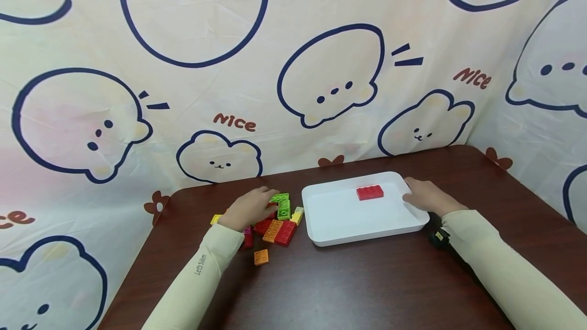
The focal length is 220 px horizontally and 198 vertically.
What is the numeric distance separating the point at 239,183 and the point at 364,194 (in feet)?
1.336

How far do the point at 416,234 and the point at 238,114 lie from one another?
0.522m

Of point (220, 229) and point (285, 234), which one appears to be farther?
point (285, 234)

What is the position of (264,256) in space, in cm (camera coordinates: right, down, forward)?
(-7.7, 22.7, 49.0)

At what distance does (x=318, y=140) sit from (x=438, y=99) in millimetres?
333

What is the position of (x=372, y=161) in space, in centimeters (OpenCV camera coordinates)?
(23.8, -1.3, 70.9)

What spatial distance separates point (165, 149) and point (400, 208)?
66.0 cm

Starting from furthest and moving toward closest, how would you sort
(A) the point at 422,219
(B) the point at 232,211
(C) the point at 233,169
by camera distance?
(C) the point at 233,169, (A) the point at 422,219, (B) the point at 232,211

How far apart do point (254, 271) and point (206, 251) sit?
14.8 centimetres

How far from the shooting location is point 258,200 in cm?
48.0

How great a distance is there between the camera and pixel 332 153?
697 millimetres

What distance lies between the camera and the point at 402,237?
0.496 metres

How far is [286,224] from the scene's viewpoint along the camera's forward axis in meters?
0.542

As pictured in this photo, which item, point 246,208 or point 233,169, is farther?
point 233,169

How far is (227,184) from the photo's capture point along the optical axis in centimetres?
73.9

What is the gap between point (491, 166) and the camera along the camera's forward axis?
1.985ft

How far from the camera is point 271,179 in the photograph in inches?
28.94

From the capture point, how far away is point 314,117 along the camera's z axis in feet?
1.913

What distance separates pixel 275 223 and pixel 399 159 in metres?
0.439

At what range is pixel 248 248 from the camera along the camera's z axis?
52.6cm

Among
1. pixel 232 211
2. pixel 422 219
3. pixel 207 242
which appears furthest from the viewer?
pixel 422 219

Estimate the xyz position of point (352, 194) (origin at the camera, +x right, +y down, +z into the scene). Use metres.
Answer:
(0.145, 0.086, 0.596)
